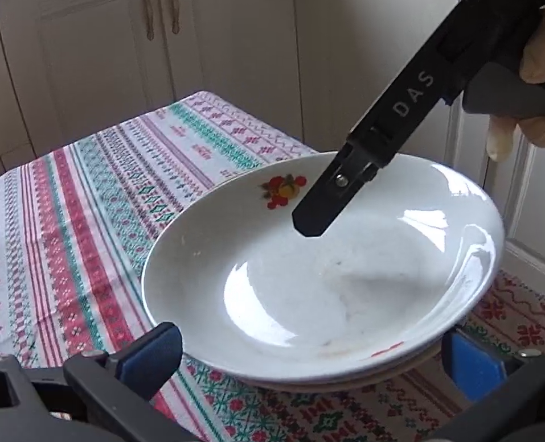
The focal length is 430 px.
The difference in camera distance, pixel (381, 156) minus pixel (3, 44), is -58 cm.
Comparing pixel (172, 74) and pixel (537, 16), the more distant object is pixel (172, 74).
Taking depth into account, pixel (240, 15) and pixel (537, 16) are 100 cm apart.
